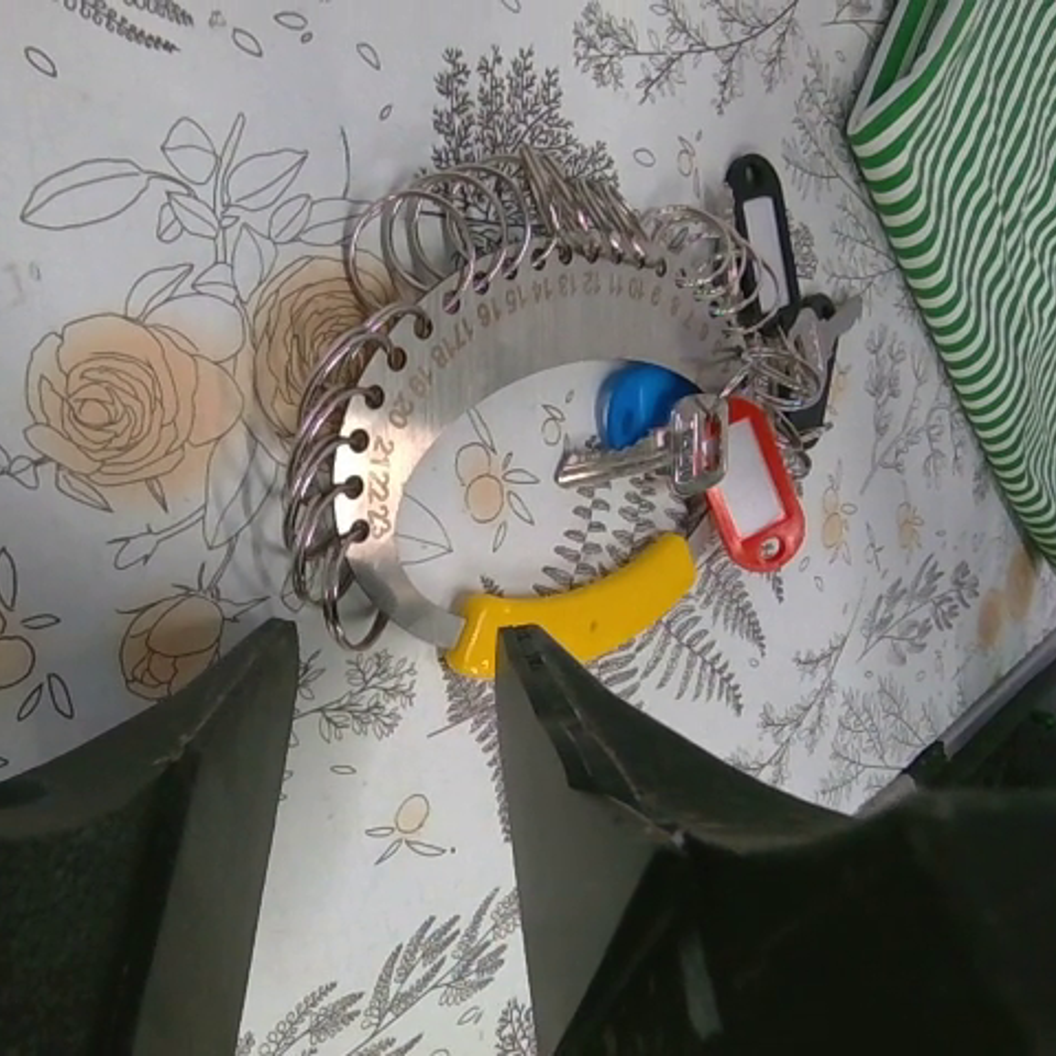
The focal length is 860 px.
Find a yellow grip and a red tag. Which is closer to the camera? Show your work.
Yellow grip: pixel (606, 614), depth ≈ 19.9 cm
Red tag: pixel (755, 511), depth ≈ 22.1 cm
Compare the depths: 19.9 < 22.1
Closer: yellow grip
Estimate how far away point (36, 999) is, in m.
0.058
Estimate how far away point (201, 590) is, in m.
0.142
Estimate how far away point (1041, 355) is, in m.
0.362
